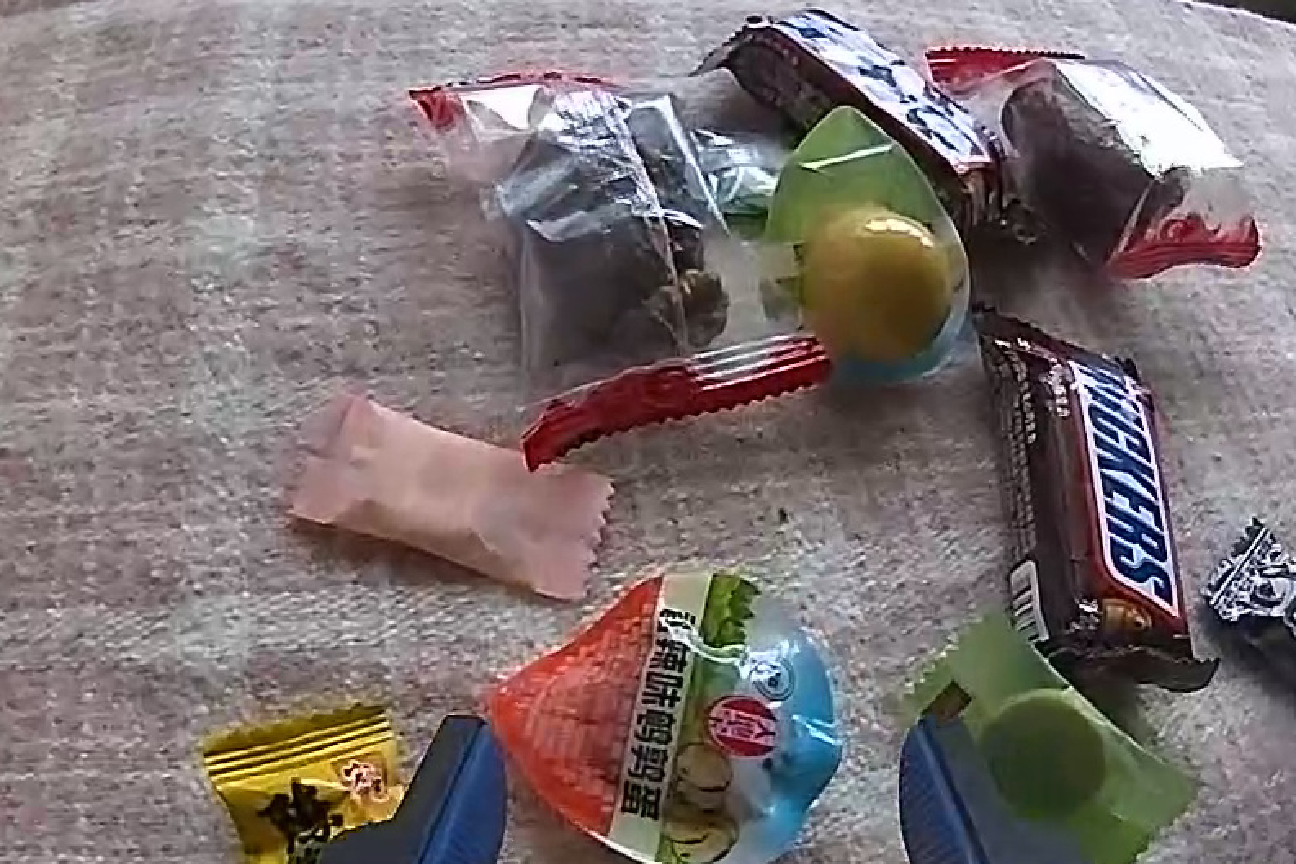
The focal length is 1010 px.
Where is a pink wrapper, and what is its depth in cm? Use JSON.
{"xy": [386, 476], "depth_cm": 15.0}
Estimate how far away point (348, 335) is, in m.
0.166
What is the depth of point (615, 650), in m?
0.136
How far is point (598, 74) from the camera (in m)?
0.210
